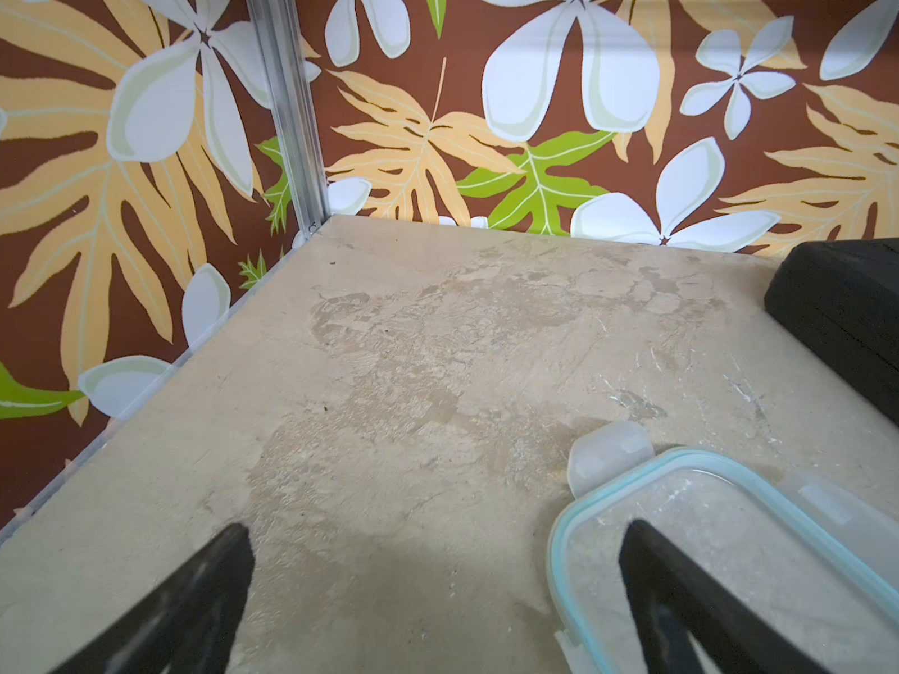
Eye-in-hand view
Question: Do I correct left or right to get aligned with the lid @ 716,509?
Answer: Right for the lid @ 716,509.

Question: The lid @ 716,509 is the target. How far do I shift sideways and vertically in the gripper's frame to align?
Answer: Move the gripper 15.9 centimetres right and 9.6 centimetres down.

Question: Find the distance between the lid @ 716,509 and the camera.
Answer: Somewhere near 21.8 centimetres.

